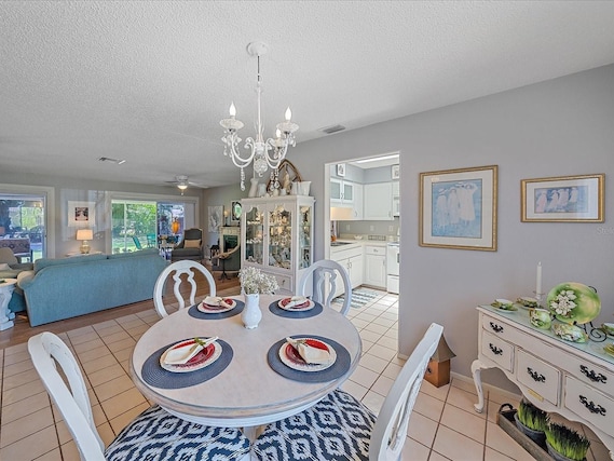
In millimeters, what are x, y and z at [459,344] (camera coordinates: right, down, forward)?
(1342, 1019, 2335)

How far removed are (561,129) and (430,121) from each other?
2.91ft

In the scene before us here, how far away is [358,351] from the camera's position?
1.24 metres

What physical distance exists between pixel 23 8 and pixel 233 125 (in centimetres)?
107

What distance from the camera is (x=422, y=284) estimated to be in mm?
2510

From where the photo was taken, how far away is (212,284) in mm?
2348

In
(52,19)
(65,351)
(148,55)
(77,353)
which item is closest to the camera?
(65,351)

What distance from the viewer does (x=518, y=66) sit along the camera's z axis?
1.76 metres

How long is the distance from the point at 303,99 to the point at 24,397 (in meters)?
3.27

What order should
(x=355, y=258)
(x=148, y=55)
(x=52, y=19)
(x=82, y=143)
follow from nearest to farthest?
(x=52, y=19) < (x=148, y=55) < (x=82, y=143) < (x=355, y=258)

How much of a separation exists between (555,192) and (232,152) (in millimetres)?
2310

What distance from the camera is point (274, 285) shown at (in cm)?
159

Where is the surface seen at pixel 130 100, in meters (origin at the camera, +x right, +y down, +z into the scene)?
(-1.53, -1.11, 2.08)

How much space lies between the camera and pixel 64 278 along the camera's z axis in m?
3.17

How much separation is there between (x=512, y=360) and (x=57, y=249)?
8.19 m

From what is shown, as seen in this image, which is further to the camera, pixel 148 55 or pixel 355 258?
pixel 355 258

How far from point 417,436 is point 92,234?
24.6 ft

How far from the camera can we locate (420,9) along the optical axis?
49.1 inches

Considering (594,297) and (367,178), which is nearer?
(594,297)

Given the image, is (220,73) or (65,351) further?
(220,73)

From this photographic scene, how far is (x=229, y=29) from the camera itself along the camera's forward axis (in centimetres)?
131

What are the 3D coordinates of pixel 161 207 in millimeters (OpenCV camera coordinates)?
(-4747, -730, 7910)

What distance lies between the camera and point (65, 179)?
5652 mm
